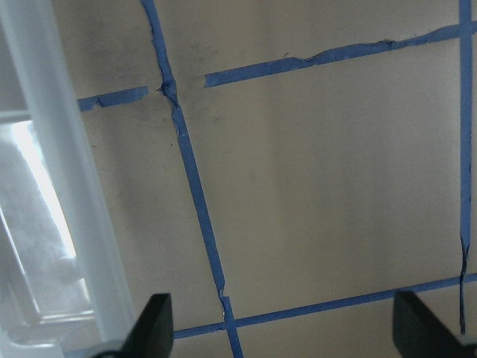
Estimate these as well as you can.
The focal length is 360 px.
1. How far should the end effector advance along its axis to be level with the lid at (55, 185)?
15.7 centimetres or so.
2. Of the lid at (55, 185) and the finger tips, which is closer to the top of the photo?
The lid at (55, 185) is closer to the top edge than the finger tips.
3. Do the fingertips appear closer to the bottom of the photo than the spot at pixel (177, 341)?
No.
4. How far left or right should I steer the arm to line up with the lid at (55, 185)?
18.3 centimetres left, roughly.
